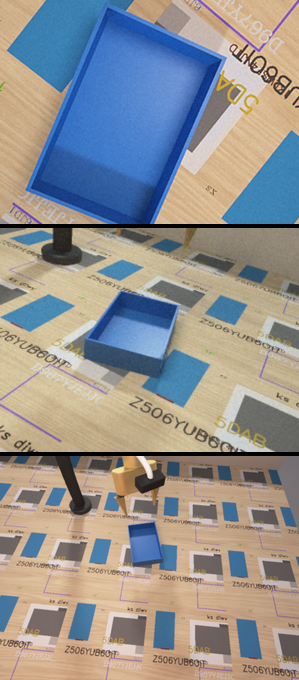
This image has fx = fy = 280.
depth order pixel (73, 205) vs the tray at (126, 121) - farther: The tray at (126, 121)
pixel (47, 166) distance from viewpoint: 0.250 meters
distance camera to pixel (192, 220): 0.271 meters
depth at pixel (32, 85): 0.252 meters
